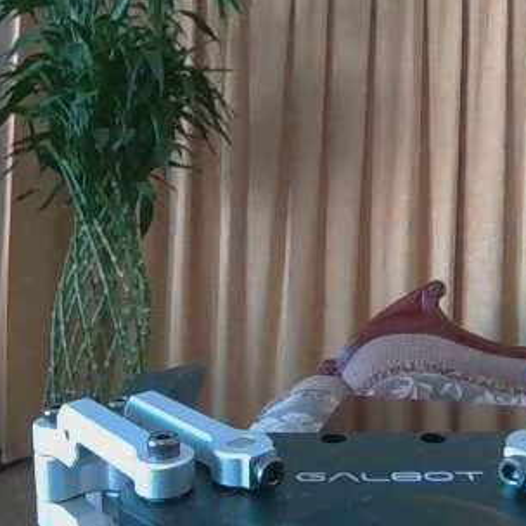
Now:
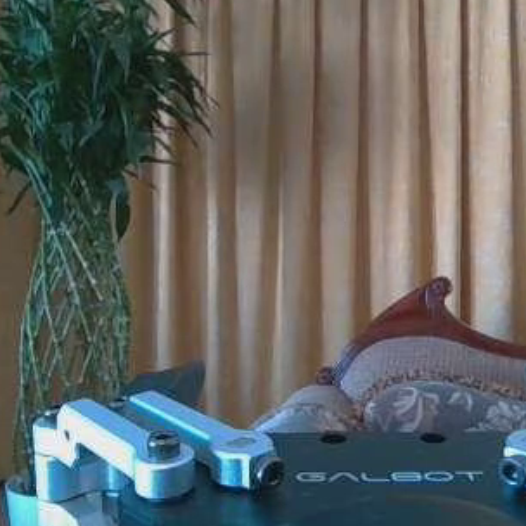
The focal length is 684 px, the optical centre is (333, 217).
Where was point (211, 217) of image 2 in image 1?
[224, 219]
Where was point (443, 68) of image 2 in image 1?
[444, 88]
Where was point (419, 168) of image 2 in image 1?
[419, 180]
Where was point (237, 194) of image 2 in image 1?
[249, 199]
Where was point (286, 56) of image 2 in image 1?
[299, 72]
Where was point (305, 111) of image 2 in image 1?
[315, 124]
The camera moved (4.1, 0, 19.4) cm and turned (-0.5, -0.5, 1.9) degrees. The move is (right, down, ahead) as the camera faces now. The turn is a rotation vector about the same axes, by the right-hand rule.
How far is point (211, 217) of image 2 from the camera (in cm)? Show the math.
Match in image 1: (224, 219)
Lens distortion: small
Corrected for the turn = (224, 219) rotated by (0.5, 0.5, -1.9) degrees = (230, 217)
Parallax in x = 230 - 211 = 19 px
Pixels from centre = 230 - 333 = -103 px
Depth = (focal length · move right - pixels from centre · move ahead) / parallax = (684 · 4.1 - (-103) · 19.4) / 19 = (2804.4 - (-1998.2)) / 19 = 4802.6 / 19 = 252.8 cm
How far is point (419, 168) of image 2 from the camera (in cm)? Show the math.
Match in image 1: (419, 180)
Lens distortion: small
Corrected for the turn = (419, 180) rotated by (0.5, 0.5, -1.9) degrees = (424, 171)
Parallax in x = 424 - 419 = 5 px, too small to triangulate
Depth ≈ 243.4 cm
